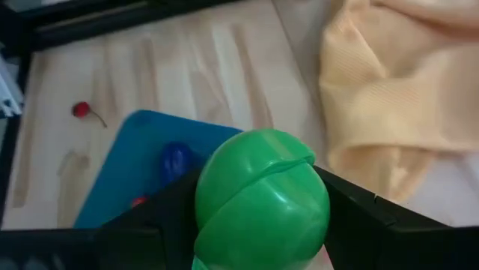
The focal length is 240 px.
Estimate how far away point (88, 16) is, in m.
0.370
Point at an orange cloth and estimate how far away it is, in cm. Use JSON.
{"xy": [400, 78], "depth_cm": 25.3}
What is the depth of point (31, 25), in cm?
36.0
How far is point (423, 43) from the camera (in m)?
0.277
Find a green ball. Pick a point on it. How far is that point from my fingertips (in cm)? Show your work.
Where the fingertips would meet: pixel (261, 175), depth ≈ 10.9 cm
Green ball: pixel (262, 202), depth ≈ 7.2 cm
Forward = object depth - fingertip depth = 7.2 - 10.9 = -3.7 cm
Right of the fingertips ≈ -0.3 cm
Down from the fingertips ≈ 0.2 cm
Distance = sqrt(forward^2 + right^2 + down^2) = sqrt((-3.7)^2 + (-0.3)^2 + 0.2^2) = 3.7 cm
